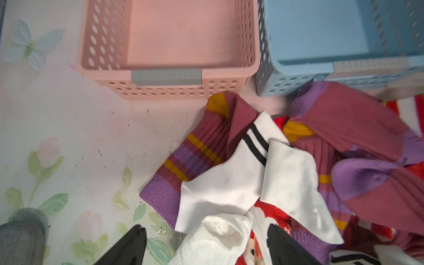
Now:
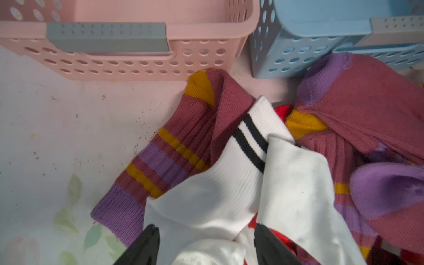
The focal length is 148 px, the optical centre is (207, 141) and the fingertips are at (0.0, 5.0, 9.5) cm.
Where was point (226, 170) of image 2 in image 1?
[237, 163]
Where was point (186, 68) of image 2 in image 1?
[209, 91]
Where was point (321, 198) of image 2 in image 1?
[306, 182]
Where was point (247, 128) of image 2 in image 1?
[253, 134]
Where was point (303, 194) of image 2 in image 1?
[294, 180]
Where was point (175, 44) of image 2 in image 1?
[205, 79]
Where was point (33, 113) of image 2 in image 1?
[98, 123]
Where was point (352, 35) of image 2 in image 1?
[321, 73]
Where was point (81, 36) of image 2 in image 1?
[151, 78]
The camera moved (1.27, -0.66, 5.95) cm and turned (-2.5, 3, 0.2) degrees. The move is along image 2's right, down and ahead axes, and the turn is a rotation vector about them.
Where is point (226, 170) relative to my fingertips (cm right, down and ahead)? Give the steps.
Match in image 1: (237, 163)
Lens distortion: small, but non-square pixels can throw off triangulation
Depth ≈ 14.7 cm
Right of the camera ≈ 1.9 cm
Down from the camera ≈ 2.7 cm
Offset = (right, down, depth) − fingertips = (1.9, 2.7, 14.7) − (0.0, 5.0, 9.5) = (1.9, -2.3, 5.2) cm
Between the fingers? no
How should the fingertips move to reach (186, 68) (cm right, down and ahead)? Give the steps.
Match in image 1: (209, 91)
Lens distortion: small
Corrected for the turn = (209, 91) rotated by (2.5, -3, -0.2) degrees = (201, 84)
Parallax in y = 84 − 68 = 16 px
Pixels from centre = 84 − 141 = -57 px
Depth = (focal length × move down − pixels from centre × move ahead) / parallax = (148 × (-0.66) − (-57) × 5.95) / 16 = (-97.68 − (-339.15)) / 16 = 241.47 / 16 = 15.1 cm
Right of the camera ≈ -2.1 cm
Down from the camera ≈ -6.9 cm
Offset = (right, down, depth) − fingertips = (-2.1, -6.9, 15.1) − (0.0, 5.0, 9.5) = (-2.1, -11.9, 5.6) cm
Between the fingers? no
